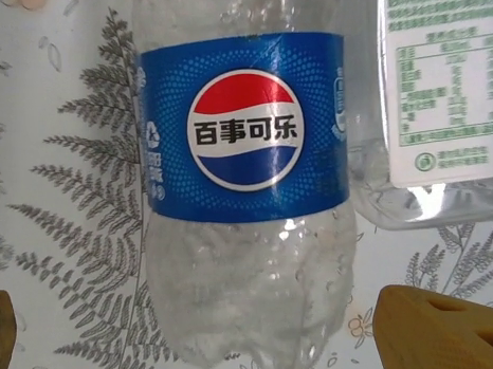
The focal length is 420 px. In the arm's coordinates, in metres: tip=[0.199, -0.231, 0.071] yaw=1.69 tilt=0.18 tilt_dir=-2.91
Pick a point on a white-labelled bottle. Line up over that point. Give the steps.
White-labelled bottle: pixel (450, 49)
Spot straight below the gripper: (194, 289)
Error right in the image ≈ 0.064 m
Error up in the image ≈ 0.056 m
Image right, in the arm's axes = (cos(yaw), sin(yaw)) = (cos(1.69), sin(1.69)) = (-0.119, 0.993)
Image up, in the arm's axes = (-sin(yaw), cos(yaw)) = (-0.993, -0.119)
Move = error right × image right + error up × image up = 0.064 × (-0.119, 0.993) + 0.056 × (-0.993, -0.119) = (-0.063, 0.057) m
Target = tip + move = (0.199, -0.231) + (-0.063, 0.057) = (0.136, -0.174) m
Length of the move = √((-0.063)² + 0.057²) = 0.085 m
Lined up before moving (within 0.02 m)? 0.085 ≥ 0.02, so no
